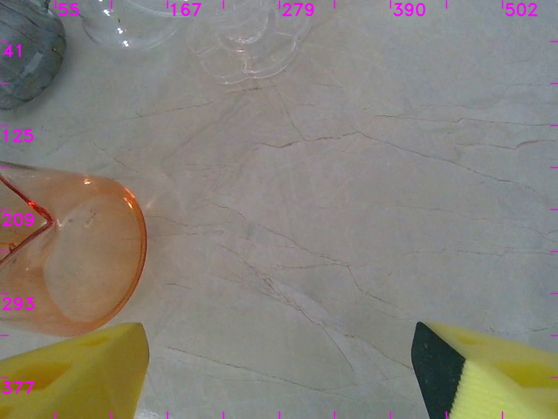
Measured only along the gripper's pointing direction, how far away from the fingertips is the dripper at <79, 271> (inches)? Ignoring sideways offset, the dripper at <79, 271> is ahead of the fingertips along the approach axis by 5.1 in.
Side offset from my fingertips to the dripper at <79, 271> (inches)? The lateral offset of the dripper at <79, 271> from the gripper fingertips is 5.6 in left.
